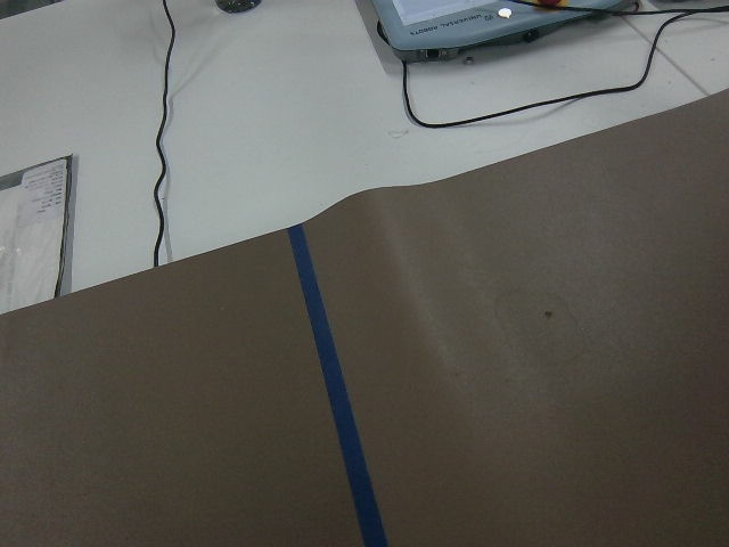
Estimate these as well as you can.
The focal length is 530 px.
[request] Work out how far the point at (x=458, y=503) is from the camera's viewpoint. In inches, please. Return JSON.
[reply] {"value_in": 9.5}
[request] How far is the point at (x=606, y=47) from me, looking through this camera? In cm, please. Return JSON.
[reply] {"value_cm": 56.9}
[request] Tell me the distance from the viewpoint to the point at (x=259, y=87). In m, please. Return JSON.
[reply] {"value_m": 0.618}
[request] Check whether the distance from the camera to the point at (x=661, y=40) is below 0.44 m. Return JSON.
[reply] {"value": false}
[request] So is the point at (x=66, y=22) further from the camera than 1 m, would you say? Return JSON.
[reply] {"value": false}
